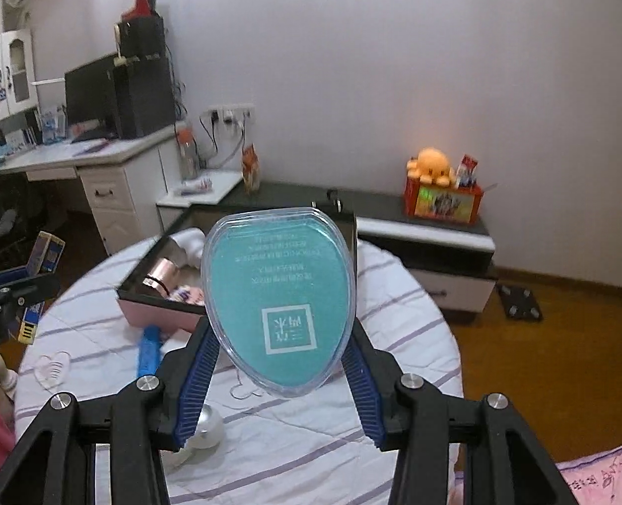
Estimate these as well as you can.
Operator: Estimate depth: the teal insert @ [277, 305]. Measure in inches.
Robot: 4in.
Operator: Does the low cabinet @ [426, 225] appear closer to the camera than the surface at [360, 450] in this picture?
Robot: No.
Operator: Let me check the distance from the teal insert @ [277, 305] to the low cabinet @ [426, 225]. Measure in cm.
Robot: 120cm.
